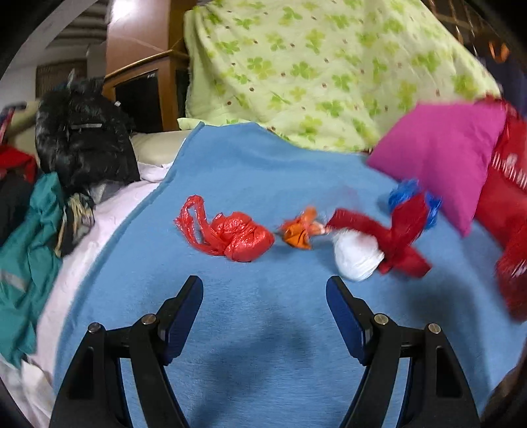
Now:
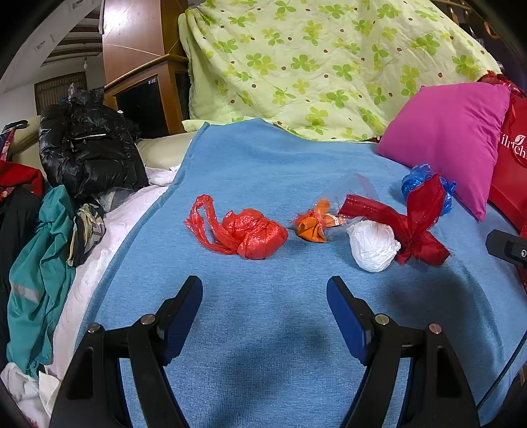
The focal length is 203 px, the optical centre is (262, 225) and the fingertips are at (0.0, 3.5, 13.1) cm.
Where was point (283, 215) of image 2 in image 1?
[270, 220]
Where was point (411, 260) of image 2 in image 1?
[393, 271]
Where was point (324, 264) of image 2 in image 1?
[308, 270]
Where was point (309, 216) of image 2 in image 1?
[296, 223]
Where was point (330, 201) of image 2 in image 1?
[318, 210]
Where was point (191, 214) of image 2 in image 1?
[182, 213]
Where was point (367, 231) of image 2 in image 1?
[352, 241]
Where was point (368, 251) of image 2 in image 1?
[351, 260]
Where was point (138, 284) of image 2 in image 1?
[125, 279]
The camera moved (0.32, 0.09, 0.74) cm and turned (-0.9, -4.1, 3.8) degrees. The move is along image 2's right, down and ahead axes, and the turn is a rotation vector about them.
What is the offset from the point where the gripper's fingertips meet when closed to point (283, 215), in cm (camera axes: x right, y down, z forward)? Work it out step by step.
Same point in image 1: (270, 220)
Lens distortion: small
Without the rotation = (270, 220) rotated by (0.9, 4.1, -3.8) degrees = (284, 216)
Disparity in x = 284 − 283 = 1 px, too small to triangulate
Depth ≈ 31.1 cm
Right of the camera ≈ 3.1 cm
Down from the camera ≈ -1.7 cm
From the fingertips = (right, down, depth) − fingertips = (3.1, -1.7, 31.1) − (0.0, 3.5, 13.1) = (3.1, -5.2, 18.0) cm
Between the fingers? no
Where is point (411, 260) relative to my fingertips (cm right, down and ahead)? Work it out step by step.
Same point in image 1: (393, 271)
Lens distortion: too large to triangulate
Depth ≈ 20.4 cm
Right of the camera ≈ 18.9 cm
Down from the camera ≈ 4.5 cm
From the fingertips = (right, down, depth) − fingertips = (18.9, 4.5, 20.4) − (0.0, 3.5, 13.1) = (18.9, 1.0, 7.3) cm
Between the fingers? no
